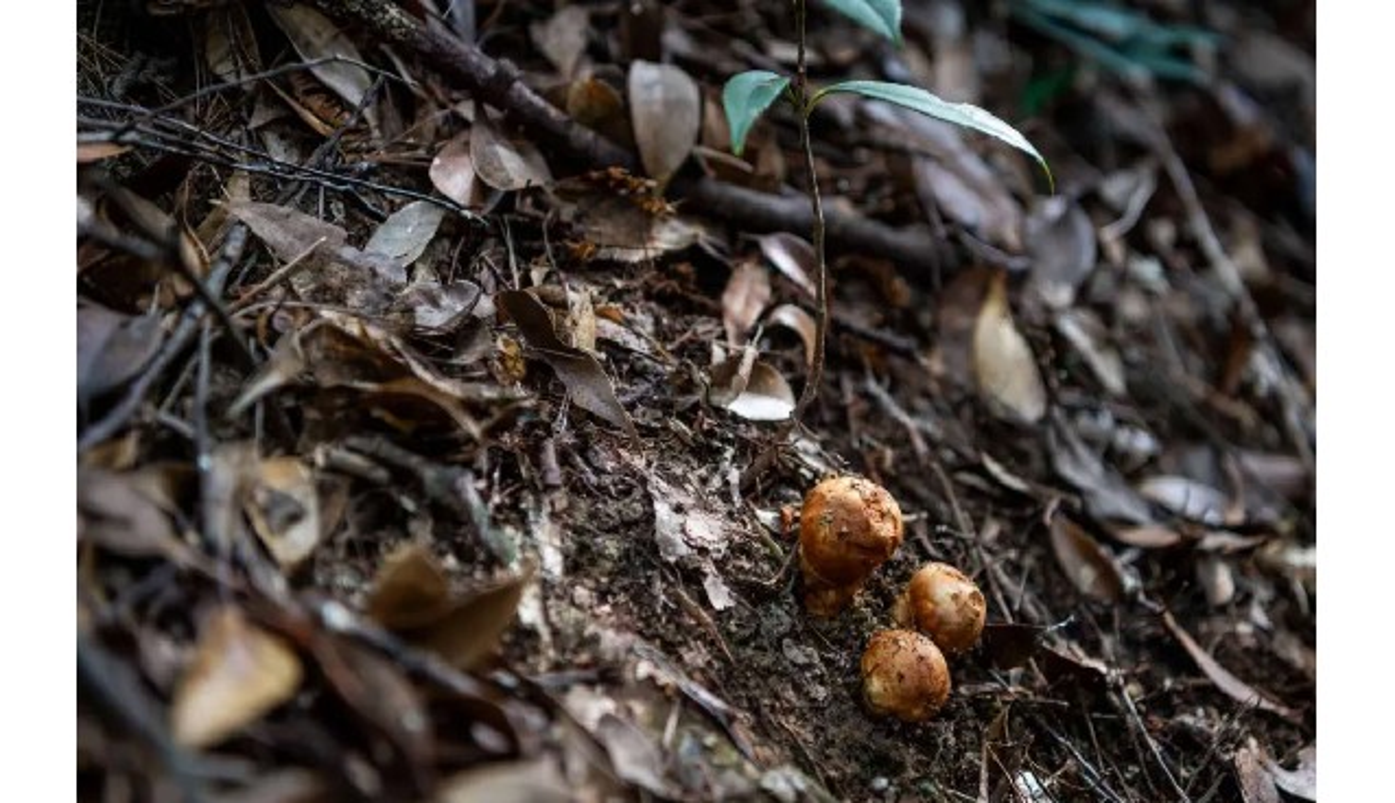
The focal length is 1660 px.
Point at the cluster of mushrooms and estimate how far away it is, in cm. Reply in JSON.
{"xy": [919, 611], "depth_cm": 58.1}
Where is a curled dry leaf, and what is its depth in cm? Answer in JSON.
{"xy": [444, 609], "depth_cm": 47.4}
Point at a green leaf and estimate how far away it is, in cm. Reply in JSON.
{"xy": [939, 112], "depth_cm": 54.7}
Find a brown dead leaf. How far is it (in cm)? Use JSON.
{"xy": [1006, 359], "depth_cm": 74.1}
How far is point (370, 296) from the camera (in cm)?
57.2
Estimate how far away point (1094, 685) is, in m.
0.625
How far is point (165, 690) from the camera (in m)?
0.436
